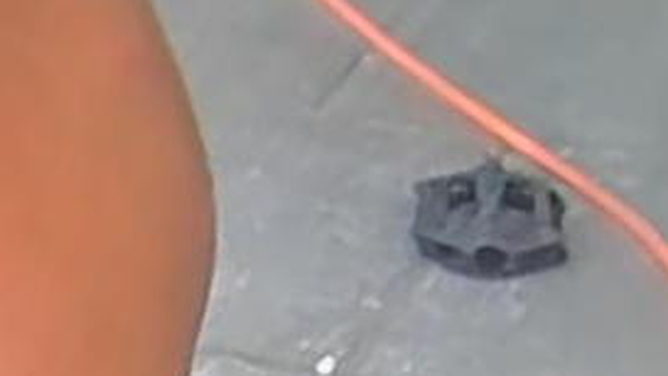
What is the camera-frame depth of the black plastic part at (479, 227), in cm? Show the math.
Edge pixels: (411, 219), (565, 219)
Real size across the view ≈ 8.1 cm
Size in the image = 565 − 411 = 154 px
Focal length ≈ 1680 px
Depth = focal length × real size / size in the image = 1680 × 8.1 / 154 = 88.4 cm
